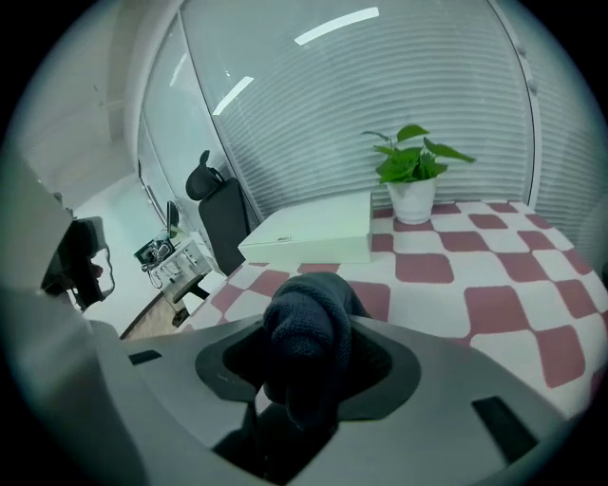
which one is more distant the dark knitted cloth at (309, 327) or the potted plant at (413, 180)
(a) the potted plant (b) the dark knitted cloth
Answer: (a) the potted plant
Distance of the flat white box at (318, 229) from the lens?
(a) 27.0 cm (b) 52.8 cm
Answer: (a) 27.0 cm
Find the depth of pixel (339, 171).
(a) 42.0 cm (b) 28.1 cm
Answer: (a) 42.0 cm
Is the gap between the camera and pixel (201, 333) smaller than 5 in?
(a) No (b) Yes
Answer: (b) Yes
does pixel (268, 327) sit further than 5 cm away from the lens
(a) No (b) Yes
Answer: (b) Yes
